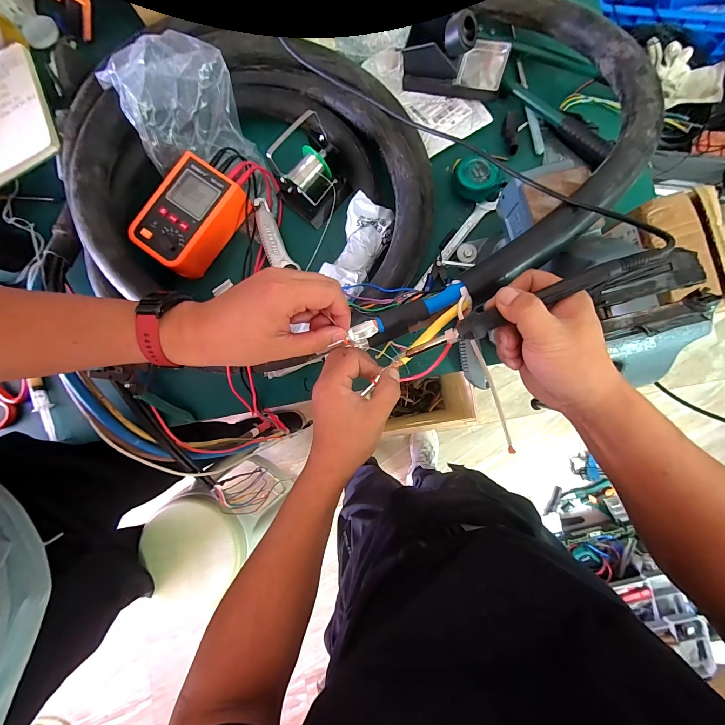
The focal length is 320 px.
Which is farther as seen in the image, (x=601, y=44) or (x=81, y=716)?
(x=81, y=716)

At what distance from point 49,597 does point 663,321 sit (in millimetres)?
774

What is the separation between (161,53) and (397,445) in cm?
123.8

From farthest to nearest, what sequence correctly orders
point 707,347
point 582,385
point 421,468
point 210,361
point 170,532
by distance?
point 707,347 → point 421,468 → point 170,532 → point 210,361 → point 582,385

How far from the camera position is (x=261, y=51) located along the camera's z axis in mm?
494

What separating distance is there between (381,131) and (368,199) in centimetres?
10.0

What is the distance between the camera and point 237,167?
0.505 meters

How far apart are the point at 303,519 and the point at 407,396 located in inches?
38.34

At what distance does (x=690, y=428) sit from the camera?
1.331m

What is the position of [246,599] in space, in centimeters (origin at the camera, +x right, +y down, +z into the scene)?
(-9.6, 19.7, 26.8)

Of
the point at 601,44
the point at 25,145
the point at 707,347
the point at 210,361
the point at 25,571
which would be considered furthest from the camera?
the point at 707,347

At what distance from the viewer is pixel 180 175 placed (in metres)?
0.480

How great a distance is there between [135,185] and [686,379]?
73.71 inches

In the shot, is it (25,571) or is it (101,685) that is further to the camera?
(101,685)

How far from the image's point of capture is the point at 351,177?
19.72 inches

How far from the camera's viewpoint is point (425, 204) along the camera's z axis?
45.8cm

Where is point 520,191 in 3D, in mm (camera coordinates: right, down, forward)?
(187, -202, 384)

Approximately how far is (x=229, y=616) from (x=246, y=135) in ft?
2.110

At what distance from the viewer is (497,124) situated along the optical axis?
20.37 inches

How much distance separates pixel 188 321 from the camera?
27.6cm

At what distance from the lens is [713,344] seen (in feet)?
4.364

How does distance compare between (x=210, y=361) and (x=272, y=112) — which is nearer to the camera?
(x=210, y=361)

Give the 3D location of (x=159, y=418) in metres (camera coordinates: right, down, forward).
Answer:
(-0.315, 0.087, 0.503)
